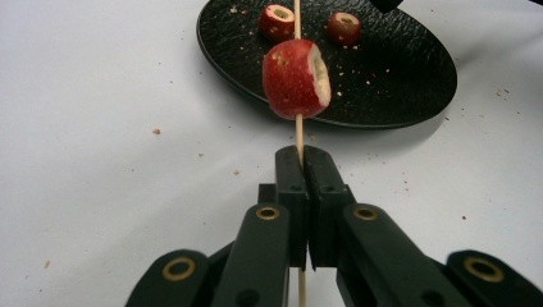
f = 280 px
Say the depth of the point at (164,60). Give it in mm. Just the number. 213
Q: distance between the point at (211,122) and the point at (164,60)? Give it in mm. Just the number. 75
What's the depth of the point at (211,122) in this frame? Give it in mm. Just the number. 181
